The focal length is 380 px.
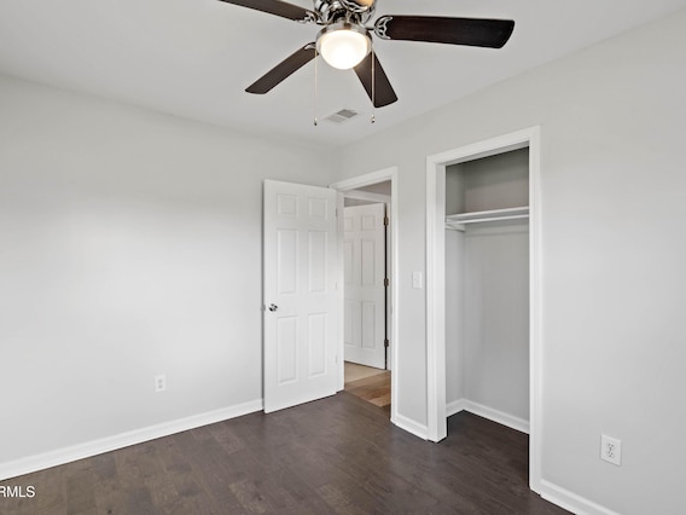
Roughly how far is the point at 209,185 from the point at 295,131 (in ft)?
2.90

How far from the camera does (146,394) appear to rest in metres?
2.79

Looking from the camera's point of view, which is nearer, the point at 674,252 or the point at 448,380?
the point at 674,252

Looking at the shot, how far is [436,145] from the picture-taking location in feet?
9.40

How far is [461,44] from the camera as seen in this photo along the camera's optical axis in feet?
4.85

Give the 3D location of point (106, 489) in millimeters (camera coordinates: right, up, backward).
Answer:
(-1402, -1371, -2174)

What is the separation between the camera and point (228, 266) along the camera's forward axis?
10.5 ft

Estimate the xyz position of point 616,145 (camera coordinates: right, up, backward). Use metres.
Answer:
(1.40, 0.57, -1.99)

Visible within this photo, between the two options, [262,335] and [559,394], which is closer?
[559,394]

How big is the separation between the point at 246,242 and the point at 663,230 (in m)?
2.79

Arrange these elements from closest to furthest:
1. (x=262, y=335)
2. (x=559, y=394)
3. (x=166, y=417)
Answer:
(x=559, y=394) < (x=166, y=417) < (x=262, y=335)

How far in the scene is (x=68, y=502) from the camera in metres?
2.05

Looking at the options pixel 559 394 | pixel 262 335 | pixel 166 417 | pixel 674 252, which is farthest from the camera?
pixel 262 335

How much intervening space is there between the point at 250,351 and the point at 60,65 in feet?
8.03

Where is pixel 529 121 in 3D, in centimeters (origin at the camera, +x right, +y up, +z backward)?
(113, 82, -234)

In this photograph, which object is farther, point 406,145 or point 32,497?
point 406,145

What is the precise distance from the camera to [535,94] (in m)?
2.30

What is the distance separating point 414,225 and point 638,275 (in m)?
1.45

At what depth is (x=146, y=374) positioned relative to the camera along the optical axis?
110 inches

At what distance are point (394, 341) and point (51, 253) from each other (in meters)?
2.58

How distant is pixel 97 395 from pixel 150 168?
1.69m

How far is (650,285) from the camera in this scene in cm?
188

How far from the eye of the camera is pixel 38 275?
2356 mm
